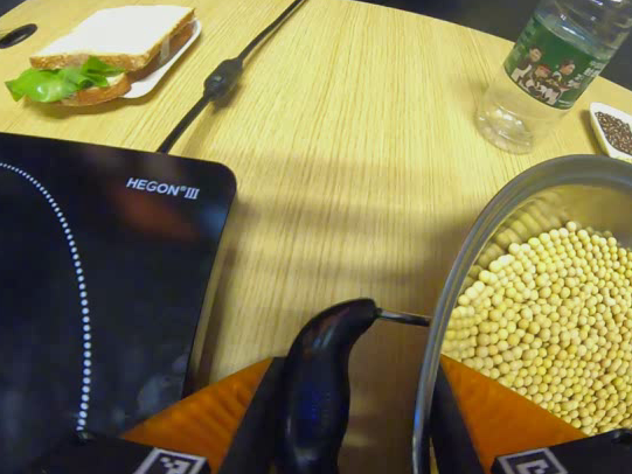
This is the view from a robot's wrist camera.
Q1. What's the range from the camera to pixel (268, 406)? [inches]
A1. 4.3 inches.

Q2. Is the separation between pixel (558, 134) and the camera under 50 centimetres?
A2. Yep.

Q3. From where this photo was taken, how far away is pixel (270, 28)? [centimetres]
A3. 27.9 centimetres.

